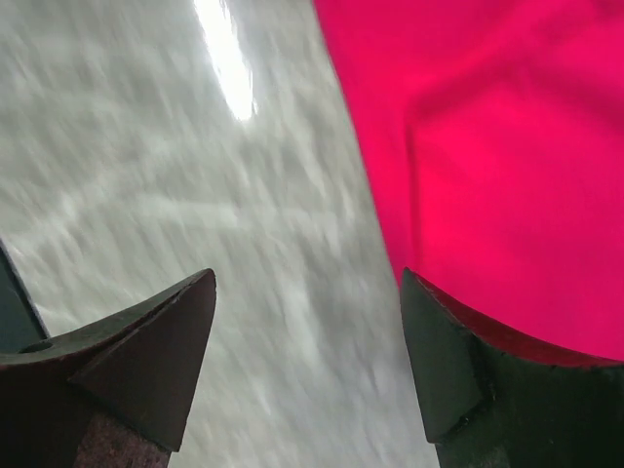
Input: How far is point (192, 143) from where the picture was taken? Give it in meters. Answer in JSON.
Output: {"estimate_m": 0.21}
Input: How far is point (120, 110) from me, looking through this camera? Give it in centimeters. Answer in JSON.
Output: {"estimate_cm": 21}
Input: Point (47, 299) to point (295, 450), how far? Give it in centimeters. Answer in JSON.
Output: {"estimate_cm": 19}
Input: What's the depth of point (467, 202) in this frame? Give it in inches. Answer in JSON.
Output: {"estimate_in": 8}
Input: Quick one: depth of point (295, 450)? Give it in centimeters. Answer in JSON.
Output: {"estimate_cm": 25}
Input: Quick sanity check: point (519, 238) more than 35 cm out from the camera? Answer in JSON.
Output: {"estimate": false}
